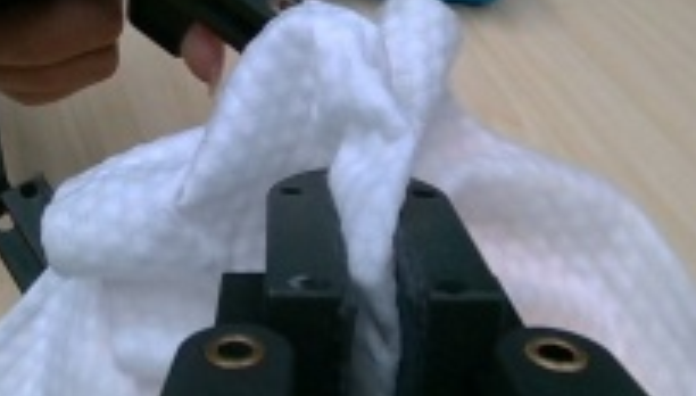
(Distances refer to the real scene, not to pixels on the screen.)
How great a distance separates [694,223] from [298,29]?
239 millimetres

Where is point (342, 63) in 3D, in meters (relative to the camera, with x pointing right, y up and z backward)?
(-0.001, 0.018, -0.100)

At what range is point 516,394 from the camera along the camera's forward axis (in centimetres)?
6.5

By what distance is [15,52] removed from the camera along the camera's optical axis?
0.174 meters

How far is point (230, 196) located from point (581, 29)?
0.316 m

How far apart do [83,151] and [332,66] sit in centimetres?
19.7

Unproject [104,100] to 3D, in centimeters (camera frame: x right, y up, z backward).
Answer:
(-9.9, 3.9, -29.0)

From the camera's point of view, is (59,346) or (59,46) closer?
(59,346)

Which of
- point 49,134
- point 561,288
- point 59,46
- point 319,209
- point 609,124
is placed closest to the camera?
point 319,209

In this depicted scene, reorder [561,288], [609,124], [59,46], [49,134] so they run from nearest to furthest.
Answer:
1. [561,288]
2. [59,46]
3. [49,134]
4. [609,124]

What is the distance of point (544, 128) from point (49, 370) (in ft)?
0.830

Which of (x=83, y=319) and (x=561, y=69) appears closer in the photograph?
(x=83, y=319)

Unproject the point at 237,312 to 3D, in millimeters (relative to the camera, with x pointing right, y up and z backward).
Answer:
(-13, -13, -83)

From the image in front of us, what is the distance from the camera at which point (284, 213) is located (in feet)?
0.291

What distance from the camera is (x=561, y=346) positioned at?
7.1 cm

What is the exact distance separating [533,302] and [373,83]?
40 millimetres

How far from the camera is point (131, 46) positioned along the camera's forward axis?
314 millimetres

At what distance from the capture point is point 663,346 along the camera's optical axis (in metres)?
0.111

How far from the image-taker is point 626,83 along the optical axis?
0.348m

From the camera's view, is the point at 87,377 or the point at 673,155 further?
the point at 673,155

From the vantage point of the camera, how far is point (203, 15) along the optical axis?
0.527 ft

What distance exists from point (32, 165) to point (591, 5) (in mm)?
282

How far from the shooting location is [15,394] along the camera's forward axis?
0.113 metres
